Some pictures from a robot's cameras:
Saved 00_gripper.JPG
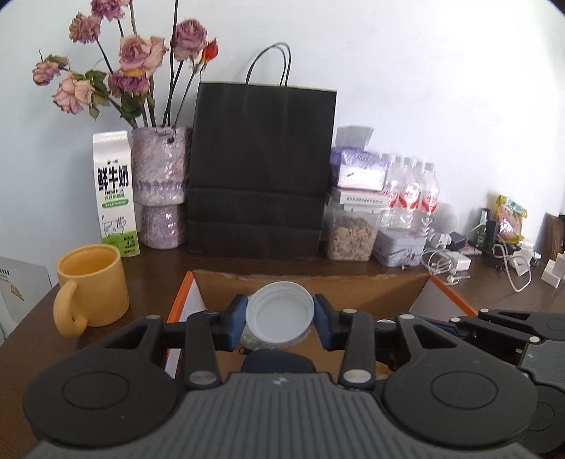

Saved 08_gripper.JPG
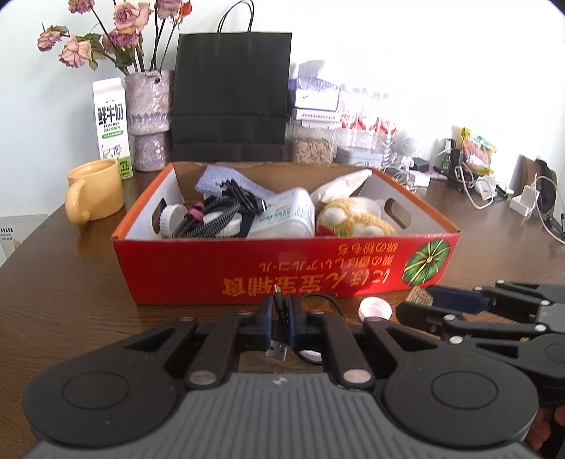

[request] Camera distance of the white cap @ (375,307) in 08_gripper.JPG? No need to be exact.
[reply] 222 millimetres.
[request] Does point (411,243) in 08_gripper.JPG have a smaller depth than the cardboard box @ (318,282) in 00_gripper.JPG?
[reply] Yes.
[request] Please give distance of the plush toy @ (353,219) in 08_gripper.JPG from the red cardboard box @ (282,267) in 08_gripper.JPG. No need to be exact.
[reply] 115 millimetres.
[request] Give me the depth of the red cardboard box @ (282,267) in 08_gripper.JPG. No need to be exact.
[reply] 209 millimetres.
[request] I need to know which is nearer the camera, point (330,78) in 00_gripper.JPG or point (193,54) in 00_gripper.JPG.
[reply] Point (193,54) in 00_gripper.JPG.
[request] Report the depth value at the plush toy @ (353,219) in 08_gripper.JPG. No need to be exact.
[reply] 281 millimetres.
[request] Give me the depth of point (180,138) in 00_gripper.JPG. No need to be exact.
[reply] 432 millimetres.
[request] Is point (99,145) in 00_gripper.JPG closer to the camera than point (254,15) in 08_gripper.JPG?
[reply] Yes.
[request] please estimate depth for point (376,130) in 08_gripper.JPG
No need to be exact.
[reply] 638 millimetres.
